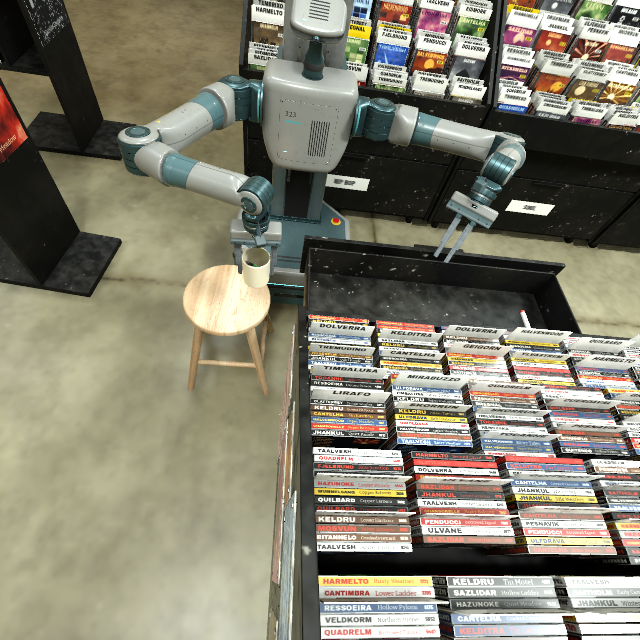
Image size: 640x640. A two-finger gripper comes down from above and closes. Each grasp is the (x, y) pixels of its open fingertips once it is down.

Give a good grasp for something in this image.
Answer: [[579, 394], [589, 416]]

